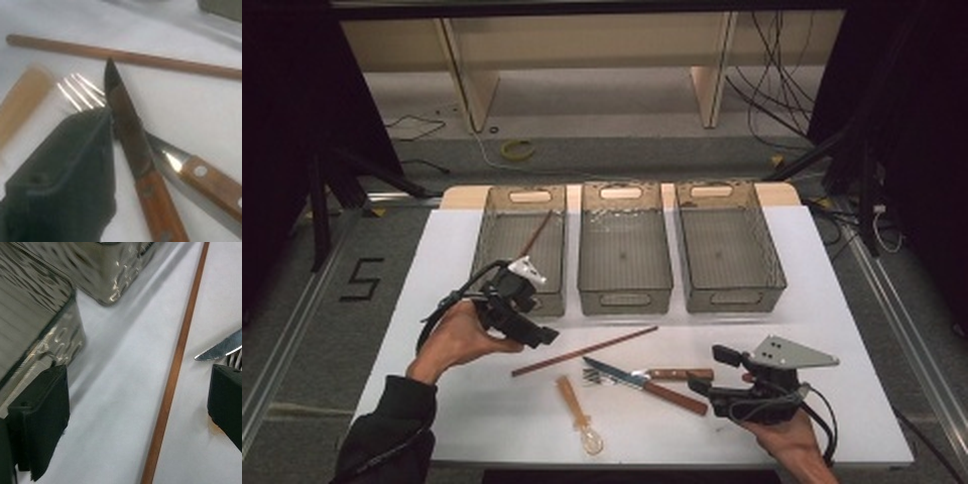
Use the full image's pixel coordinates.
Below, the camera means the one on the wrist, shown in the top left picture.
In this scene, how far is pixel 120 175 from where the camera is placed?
0.22 m

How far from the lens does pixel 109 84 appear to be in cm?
26.5

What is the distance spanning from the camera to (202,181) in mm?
187

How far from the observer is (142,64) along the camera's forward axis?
0.28 metres

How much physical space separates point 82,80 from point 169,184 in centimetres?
11.4

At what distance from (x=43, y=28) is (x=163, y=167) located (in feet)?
0.65

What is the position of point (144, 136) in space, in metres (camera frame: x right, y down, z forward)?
(0.013, 0.008, 0.224)

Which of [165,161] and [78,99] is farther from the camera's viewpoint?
[78,99]

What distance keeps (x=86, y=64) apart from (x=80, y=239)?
23.4 centimetres

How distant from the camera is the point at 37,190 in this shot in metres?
0.07

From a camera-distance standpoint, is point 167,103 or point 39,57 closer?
point 167,103

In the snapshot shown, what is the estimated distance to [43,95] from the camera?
290 millimetres

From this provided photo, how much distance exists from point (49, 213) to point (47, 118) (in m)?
0.21

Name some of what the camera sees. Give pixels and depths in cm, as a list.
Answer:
- knife (161, 233): 17.7 cm

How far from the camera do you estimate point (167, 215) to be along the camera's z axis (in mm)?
181

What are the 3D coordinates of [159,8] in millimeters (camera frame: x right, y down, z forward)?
(31, -89, 330)

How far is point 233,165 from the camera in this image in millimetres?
203

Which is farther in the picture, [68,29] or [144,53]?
[68,29]
